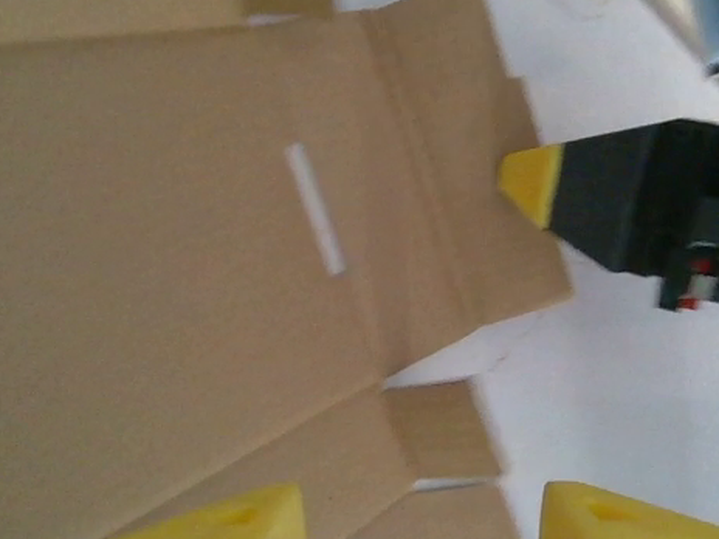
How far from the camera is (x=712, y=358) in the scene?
0.445 metres

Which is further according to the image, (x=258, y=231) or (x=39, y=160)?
(x=258, y=231)

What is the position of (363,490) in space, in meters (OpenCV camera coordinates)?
(0.002, 0.093, 0.255)

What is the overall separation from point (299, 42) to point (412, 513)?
212 mm

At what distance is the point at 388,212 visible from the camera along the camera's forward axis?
28.3 centimetres

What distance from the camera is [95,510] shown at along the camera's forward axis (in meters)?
0.198

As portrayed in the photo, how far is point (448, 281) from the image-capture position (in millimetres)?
298

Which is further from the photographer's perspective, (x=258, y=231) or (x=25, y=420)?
(x=258, y=231)

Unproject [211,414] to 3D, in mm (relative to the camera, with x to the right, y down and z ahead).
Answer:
(-53, 52, 224)

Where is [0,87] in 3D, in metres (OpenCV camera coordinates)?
(-0.112, -0.057, 0.201)

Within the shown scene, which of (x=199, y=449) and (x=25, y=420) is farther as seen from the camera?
(x=199, y=449)

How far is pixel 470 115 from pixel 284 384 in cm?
14.3

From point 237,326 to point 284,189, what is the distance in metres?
0.059

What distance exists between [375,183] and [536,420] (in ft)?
0.512

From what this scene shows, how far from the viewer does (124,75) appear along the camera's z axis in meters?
0.223

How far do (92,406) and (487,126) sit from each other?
193mm

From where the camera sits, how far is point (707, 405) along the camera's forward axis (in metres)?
0.433

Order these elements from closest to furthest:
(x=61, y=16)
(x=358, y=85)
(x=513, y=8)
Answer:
(x=61, y=16) → (x=358, y=85) → (x=513, y=8)

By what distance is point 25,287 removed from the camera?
0.646 feet

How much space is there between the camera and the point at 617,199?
23.0cm

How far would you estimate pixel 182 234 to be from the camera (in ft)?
0.744

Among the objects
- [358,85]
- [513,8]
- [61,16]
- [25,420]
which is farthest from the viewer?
[513,8]

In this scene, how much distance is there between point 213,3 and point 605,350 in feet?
0.942
